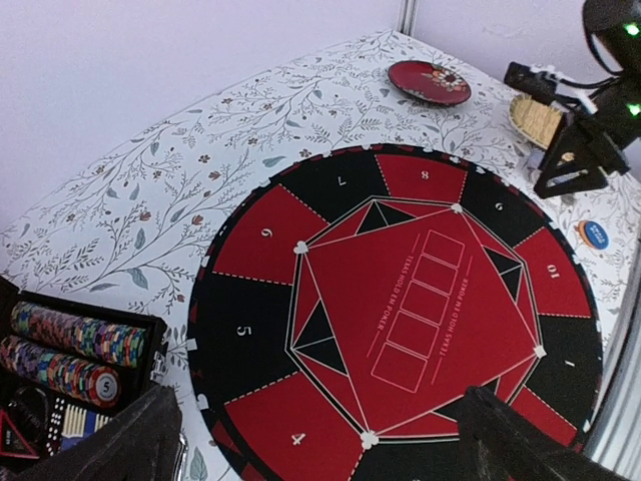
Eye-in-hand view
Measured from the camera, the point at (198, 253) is 36.6 cm away.
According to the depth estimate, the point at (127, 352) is 25.9 cm from the camera.
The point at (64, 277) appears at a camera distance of 34.2 cm.
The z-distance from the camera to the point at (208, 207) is 40.4 cm.
